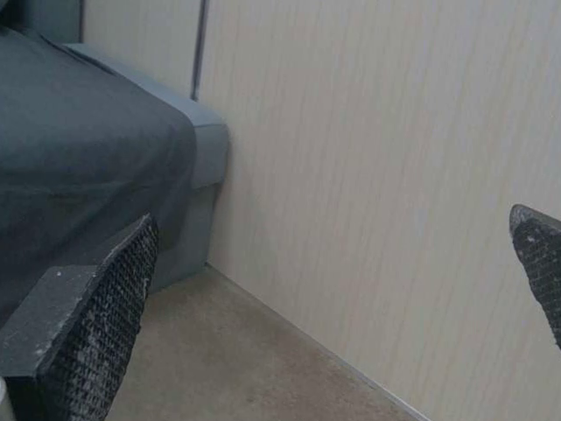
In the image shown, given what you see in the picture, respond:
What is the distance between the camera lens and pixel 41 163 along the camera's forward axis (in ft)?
1.986

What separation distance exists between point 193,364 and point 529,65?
2.120 feet

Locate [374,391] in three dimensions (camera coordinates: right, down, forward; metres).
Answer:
(0.185, 0.267, 0.824)

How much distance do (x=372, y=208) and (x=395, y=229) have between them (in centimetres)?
4.9

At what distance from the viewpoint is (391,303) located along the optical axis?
0.758m

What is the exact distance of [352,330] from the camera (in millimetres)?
818

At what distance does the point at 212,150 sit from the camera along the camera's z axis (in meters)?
0.906

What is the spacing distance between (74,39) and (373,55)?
918mm

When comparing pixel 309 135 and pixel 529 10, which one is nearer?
pixel 529 10

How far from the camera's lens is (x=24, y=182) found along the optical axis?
58.8 centimetres

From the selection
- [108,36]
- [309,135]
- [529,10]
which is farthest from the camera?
[108,36]

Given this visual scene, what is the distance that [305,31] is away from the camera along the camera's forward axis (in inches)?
30.55

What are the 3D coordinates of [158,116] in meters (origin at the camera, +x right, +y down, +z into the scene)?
(-0.226, -0.132, 0.805)

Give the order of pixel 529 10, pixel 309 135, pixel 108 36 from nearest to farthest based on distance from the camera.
pixel 529 10 < pixel 309 135 < pixel 108 36

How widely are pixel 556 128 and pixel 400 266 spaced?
28.9 cm

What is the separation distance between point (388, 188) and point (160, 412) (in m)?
0.464

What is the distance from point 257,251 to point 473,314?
45.0 centimetres

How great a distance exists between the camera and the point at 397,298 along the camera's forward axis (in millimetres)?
750

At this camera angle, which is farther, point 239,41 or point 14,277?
point 239,41

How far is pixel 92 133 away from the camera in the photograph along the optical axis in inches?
26.65

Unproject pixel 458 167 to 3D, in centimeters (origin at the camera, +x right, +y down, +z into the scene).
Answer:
(27.9, -5.1, 65.2)

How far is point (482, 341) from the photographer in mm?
672

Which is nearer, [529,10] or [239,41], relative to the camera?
[529,10]
